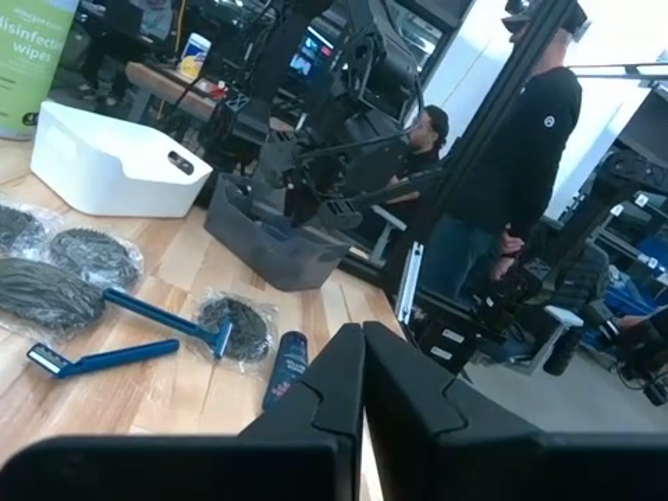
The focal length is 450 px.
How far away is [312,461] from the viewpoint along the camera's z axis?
0.114ft

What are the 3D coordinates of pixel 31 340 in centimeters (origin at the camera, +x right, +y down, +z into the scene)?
(-22.0, 6.5, 32.0)

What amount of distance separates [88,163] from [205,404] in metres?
0.314

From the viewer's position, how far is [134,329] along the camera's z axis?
39.0cm

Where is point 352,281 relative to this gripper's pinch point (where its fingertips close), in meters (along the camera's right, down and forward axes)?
(0.025, 0.036, 0.703)

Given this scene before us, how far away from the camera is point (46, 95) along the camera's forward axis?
619 mm

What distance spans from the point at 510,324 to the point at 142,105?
5.953ft

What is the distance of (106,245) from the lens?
462 millimetres

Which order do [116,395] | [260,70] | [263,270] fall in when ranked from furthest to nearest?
[260,70] → [263,270] → [116,395]

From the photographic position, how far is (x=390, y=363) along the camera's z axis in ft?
0.267

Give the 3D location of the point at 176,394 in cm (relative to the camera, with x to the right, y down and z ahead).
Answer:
(-12.3, 11.2, 34.7)

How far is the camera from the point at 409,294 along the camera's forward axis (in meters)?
0.780

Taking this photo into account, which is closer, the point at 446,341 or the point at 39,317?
the point at 39,317

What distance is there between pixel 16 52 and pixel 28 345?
428 millimetres

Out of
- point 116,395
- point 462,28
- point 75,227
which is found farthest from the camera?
point 462,28

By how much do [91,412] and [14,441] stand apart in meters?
0.048

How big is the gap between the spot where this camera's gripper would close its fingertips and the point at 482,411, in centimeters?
4.7

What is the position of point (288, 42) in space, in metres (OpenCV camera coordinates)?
(-0.068, -0.310, 0.671)

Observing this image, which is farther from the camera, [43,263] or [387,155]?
[387,155]

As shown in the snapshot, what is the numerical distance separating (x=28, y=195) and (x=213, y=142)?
0.927 ft

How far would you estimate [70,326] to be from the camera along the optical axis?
1.144ft

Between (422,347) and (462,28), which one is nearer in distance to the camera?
(422,347)

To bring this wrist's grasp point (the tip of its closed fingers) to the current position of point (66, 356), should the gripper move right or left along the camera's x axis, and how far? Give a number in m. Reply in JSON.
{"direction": "left", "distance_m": 0.204}

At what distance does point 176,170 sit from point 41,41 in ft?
0.748

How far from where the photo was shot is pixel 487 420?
61 mm

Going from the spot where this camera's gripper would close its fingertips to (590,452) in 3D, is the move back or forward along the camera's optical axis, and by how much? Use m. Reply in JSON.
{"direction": "back", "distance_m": 0.074}

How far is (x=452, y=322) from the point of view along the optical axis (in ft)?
2.948
